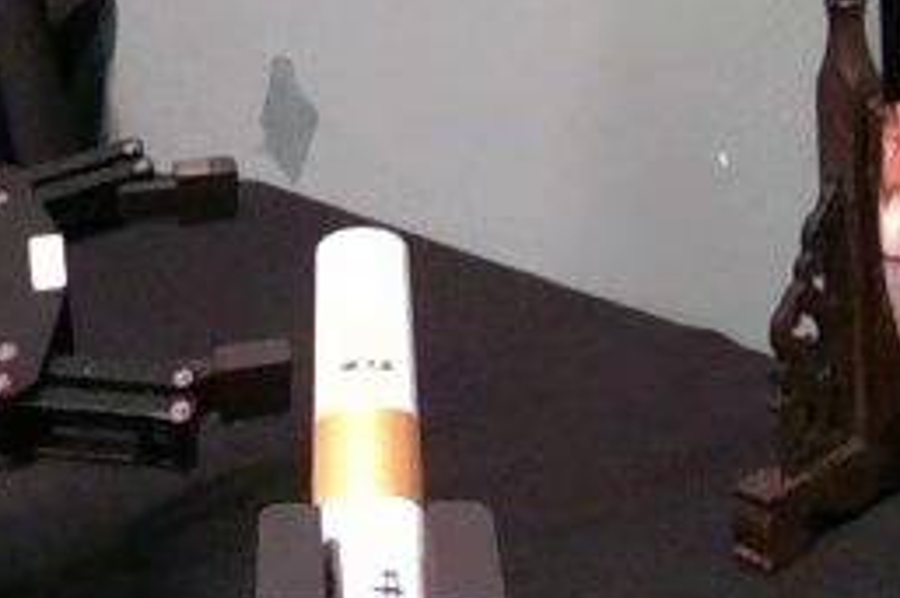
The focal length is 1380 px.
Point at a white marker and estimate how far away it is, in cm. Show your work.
Location: (369, 498)
Endpoints: (322, 528), (420, 522)
Size in pixels = √((420 − 322)² + (528 − 522)²) = 98 px
Real size ≈ 1.1 cm
Depth = focal length × real size / size in pixels = 1380 × 1.1 / 98 = 15.5 cm
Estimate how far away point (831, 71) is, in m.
0.384
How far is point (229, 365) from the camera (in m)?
0.327
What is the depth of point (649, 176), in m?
0.569
